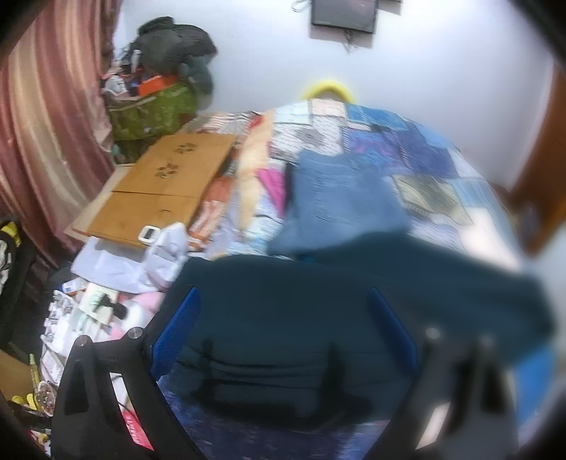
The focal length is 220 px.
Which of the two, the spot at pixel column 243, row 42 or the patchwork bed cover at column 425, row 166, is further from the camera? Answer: The spot at pixel column 243, row 42.
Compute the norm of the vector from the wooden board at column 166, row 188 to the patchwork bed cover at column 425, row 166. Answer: Best guess: 77.1 cm.
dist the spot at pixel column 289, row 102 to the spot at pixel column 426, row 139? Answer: About 106.7 cm, straight-line.
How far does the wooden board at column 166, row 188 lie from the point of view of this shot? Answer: About 51.6 cm from the camera.
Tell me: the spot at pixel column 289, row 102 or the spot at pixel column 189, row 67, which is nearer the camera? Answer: The spot at pixel column 189, row 67 is closest.
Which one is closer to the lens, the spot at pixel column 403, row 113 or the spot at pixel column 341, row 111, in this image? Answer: It looks like the spot at pixel column 341, row 111 is nearer.
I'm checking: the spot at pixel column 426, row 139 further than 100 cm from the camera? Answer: no
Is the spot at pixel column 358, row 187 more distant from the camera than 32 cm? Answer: yes
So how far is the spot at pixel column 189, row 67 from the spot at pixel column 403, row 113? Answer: ~154.1 cm
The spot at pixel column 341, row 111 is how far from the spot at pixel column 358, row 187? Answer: I'd say 42.5 cm.
